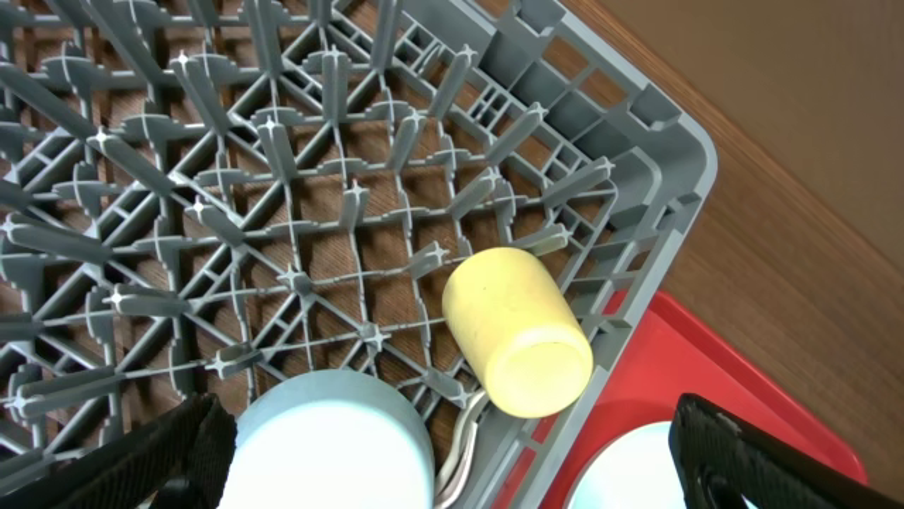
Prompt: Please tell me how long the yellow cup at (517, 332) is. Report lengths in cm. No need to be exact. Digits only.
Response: 10

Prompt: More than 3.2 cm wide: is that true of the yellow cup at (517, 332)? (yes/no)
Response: yes

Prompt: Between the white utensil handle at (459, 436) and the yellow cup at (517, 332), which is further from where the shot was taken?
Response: white utensil handle

